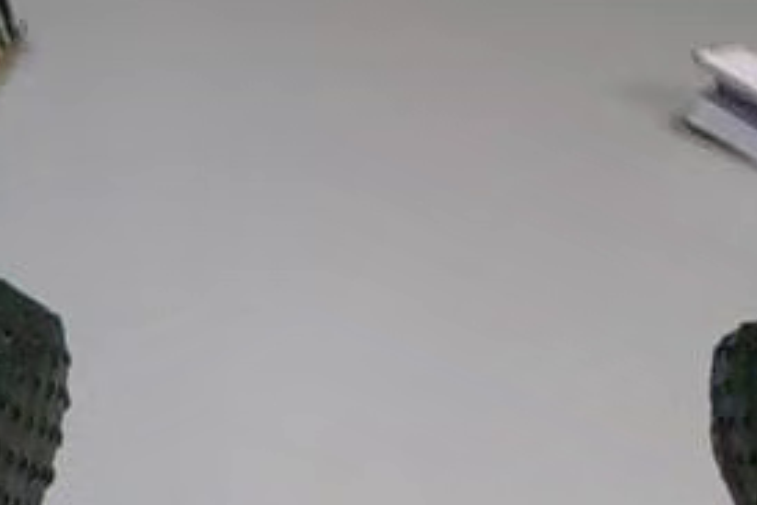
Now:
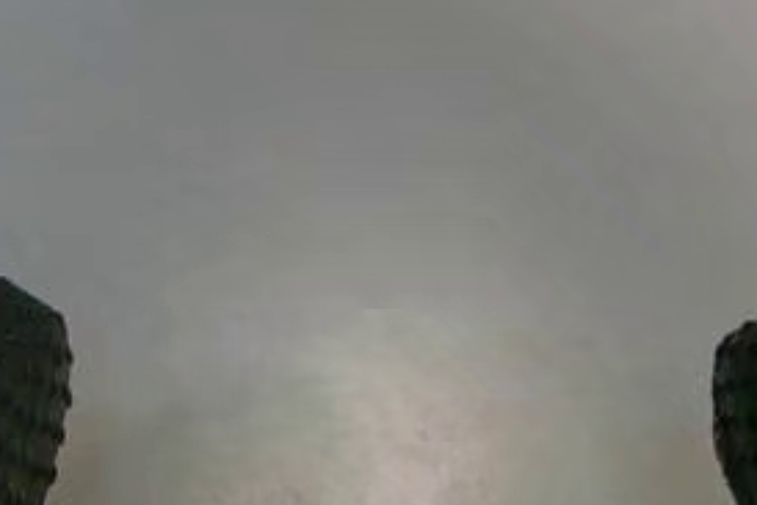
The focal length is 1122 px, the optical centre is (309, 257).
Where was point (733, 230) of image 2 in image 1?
out of view
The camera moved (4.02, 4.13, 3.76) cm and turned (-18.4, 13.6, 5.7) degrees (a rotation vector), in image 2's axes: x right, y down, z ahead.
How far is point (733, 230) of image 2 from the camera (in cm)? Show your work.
In image 1: out of view, so can't triangulate
Depth ≈ 17.9 cm
